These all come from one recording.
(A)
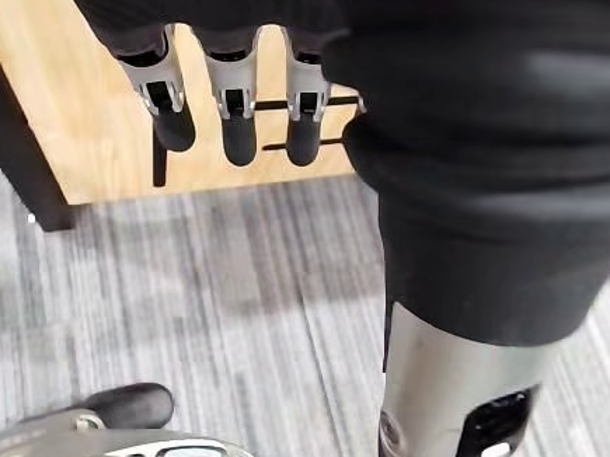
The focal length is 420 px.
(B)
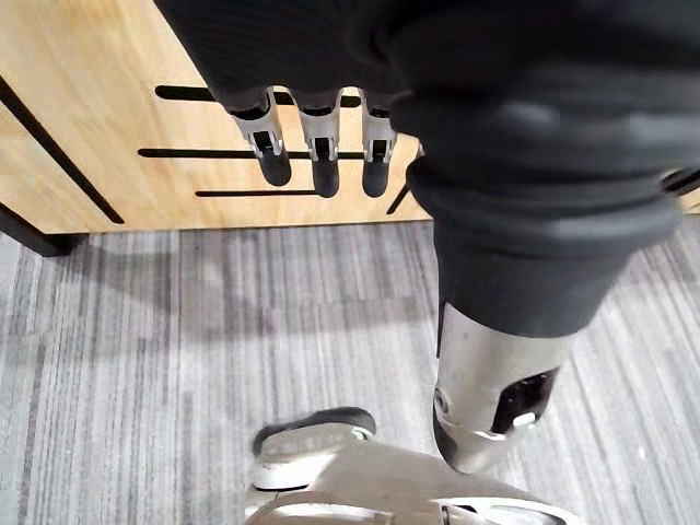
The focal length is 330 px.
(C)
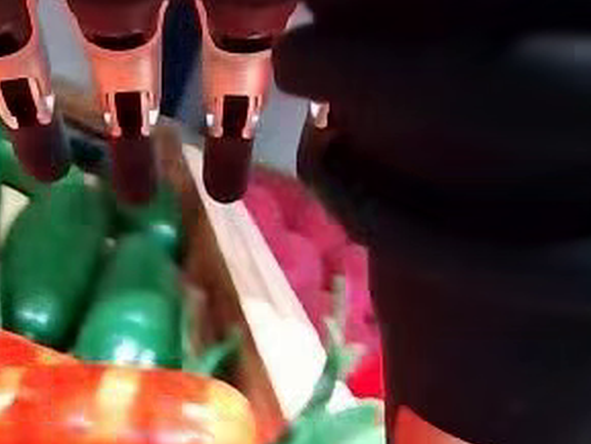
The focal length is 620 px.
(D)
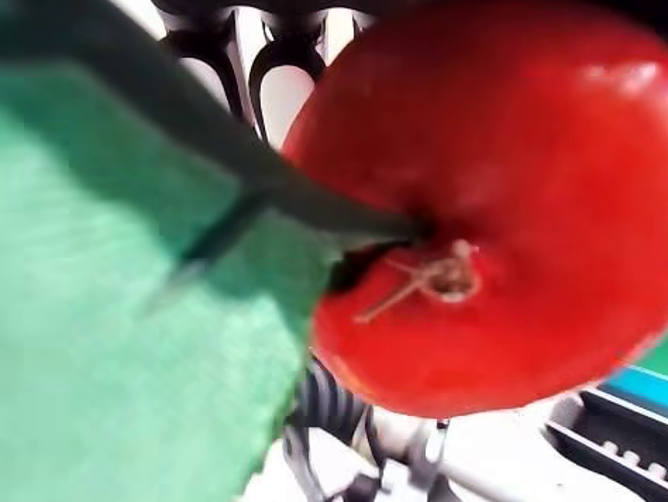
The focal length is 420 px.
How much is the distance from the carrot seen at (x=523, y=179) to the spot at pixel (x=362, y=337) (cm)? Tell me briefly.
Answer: approx 3.4 cm
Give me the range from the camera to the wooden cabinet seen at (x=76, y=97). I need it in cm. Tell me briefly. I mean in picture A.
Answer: Around 35.4 cm.
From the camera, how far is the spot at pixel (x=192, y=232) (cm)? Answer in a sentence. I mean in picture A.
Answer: It's roughly 63.5 cm from the lens.
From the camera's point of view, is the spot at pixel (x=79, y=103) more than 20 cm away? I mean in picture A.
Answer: yes
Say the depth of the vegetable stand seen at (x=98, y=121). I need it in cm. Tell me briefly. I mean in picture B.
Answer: 31.9 cm.
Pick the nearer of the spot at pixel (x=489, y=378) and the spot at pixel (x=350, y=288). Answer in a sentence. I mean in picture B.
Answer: The spot at pixel (x=489, y=378) sits closer.
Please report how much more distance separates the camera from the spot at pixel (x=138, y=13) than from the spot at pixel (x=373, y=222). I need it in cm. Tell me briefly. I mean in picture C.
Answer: Just about 7.6 cm.
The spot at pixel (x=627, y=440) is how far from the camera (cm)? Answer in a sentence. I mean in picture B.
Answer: I'd say 65.8 cm.
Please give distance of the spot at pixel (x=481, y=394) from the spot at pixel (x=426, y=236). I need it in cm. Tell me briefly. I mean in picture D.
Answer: Looks like 2.7 cm.
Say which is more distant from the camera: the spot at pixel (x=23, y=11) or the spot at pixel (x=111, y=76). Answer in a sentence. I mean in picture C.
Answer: The farther one is the spot at pixel (x=111, y=76).
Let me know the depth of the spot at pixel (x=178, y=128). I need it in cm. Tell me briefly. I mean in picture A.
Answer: Approximately 16.1 cm.
